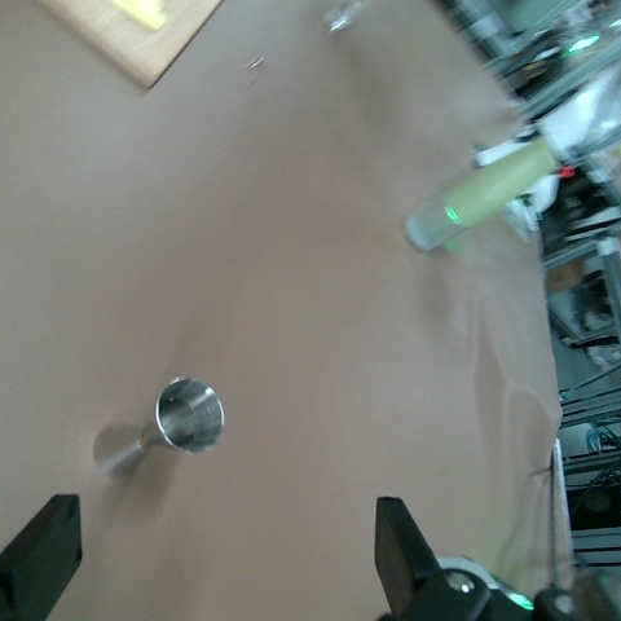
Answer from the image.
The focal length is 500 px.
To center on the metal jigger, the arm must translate left.
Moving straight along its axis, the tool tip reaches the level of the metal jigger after 173 millimetres.
